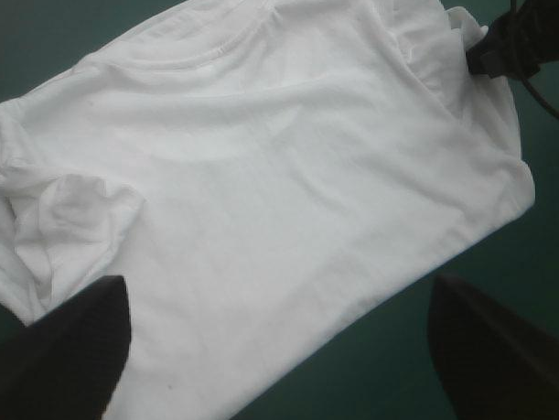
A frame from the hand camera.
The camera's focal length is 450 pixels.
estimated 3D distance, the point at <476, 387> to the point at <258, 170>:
29.1 cm
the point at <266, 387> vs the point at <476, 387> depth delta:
25.0 cm
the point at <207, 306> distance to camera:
34.7 cm
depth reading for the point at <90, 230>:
33.4 cm
